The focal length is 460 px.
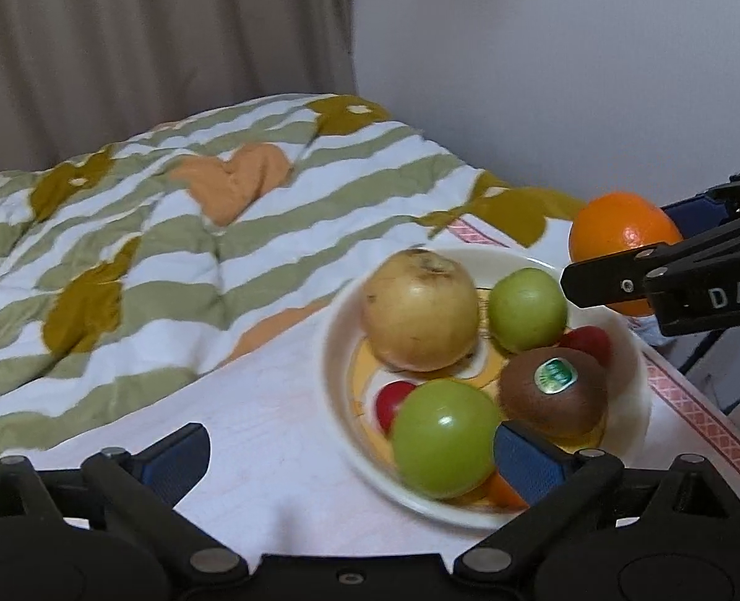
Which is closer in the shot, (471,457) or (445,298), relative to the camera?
(471,457)

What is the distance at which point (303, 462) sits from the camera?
0.793 feet

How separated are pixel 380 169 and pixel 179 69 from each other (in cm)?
73.6

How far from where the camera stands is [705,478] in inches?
3.05

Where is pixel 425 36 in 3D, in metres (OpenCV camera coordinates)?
(0.135, -0.615, 0.948)

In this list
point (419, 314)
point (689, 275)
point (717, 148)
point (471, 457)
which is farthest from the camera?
point (717, 148)

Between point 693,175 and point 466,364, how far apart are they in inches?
23.98

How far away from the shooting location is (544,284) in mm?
264

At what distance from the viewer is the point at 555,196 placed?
574 mm

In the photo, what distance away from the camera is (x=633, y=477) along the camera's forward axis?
8.9 cm

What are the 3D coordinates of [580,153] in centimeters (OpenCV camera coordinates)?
(39.7, -27.9, 77.5)

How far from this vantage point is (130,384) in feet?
1.471

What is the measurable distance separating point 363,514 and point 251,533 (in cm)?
5.9

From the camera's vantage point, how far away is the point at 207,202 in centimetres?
70.6

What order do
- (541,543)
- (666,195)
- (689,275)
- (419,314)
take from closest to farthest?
(541,543)
(689,275)
(419,314)
(666,195)

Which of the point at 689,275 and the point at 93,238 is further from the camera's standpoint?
the point at 93,238

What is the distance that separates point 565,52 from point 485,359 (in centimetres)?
69.0

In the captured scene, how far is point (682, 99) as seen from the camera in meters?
0.550

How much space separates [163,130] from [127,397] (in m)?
0.807

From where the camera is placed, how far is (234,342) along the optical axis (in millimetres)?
539

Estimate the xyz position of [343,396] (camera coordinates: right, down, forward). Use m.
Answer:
(-0.015, 0.054, 0.257)

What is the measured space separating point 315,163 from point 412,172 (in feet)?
0.598

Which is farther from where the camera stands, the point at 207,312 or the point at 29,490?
the point at 207,312
